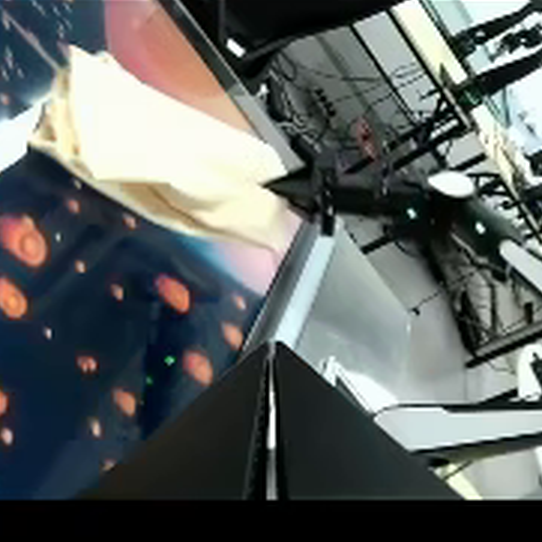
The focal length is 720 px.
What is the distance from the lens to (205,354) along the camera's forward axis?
82.5cm

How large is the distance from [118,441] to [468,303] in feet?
11.94

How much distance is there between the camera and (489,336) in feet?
12.91

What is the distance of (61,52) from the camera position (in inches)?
33.61

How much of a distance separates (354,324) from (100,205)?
21.00 inches

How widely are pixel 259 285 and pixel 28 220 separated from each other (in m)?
0.37

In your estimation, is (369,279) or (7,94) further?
(369,279)

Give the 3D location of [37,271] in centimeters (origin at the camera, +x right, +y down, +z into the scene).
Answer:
(-22.0, 0.0, 67.6)

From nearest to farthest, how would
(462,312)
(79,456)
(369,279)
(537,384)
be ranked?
(79,456)
(369,279)
(537,384)
(462,312)

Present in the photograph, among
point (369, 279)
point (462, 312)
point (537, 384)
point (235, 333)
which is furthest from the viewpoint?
point (462, 312)

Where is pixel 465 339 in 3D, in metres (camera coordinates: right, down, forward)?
(1.069, 0.379, 3.963)

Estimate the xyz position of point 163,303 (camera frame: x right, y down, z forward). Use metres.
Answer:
(-0.120, 0.037, 0.803)

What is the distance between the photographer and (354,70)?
4.14 metres

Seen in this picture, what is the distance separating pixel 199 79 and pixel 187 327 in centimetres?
46.7

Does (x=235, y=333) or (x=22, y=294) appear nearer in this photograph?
(x=22, y=294)

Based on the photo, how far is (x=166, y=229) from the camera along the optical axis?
870 millimetres

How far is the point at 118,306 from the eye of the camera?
74.3 centimetres

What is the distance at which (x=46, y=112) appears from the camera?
2.516 ft

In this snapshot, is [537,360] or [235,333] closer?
[235,333]

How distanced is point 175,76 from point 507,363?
134.81 inches

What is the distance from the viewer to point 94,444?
0.64 meters

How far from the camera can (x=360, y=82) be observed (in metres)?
4.14

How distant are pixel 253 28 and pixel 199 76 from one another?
0.67 meters
